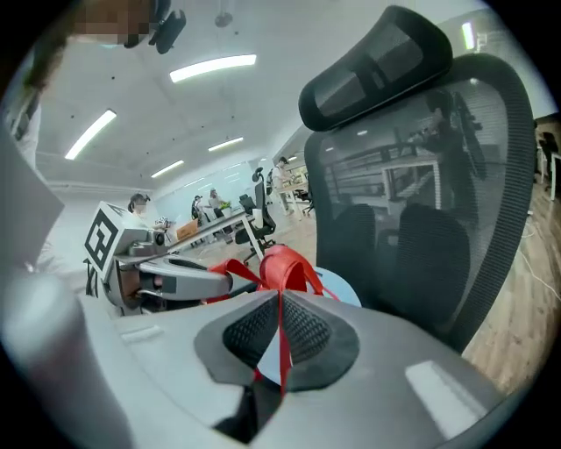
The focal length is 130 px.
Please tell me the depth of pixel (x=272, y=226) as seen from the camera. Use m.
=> 1.79 m
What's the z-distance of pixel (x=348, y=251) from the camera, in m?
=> 0.32 m
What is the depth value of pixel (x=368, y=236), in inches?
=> 10 in
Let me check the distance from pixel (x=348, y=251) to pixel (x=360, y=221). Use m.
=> 0.09 m
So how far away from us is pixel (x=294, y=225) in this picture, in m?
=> 2.84 m
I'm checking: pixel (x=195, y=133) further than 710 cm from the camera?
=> No
